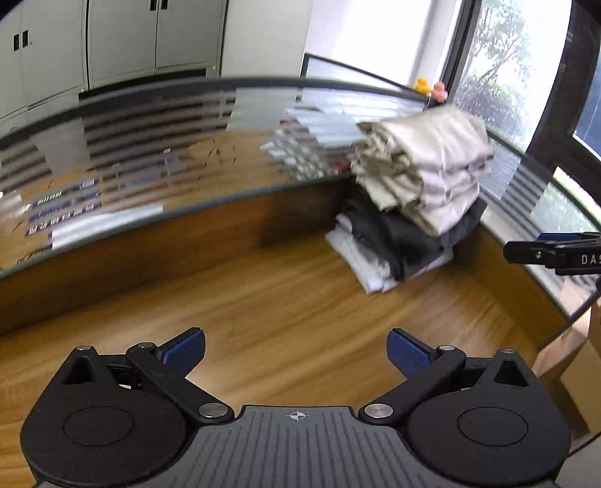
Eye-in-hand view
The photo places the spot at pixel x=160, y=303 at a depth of 0.45 meters.
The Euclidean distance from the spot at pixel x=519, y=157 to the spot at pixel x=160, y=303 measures 0.79 meters.
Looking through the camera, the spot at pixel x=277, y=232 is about 0.57 meters away.
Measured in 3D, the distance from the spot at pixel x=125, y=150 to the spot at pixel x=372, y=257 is 0.47 meters.
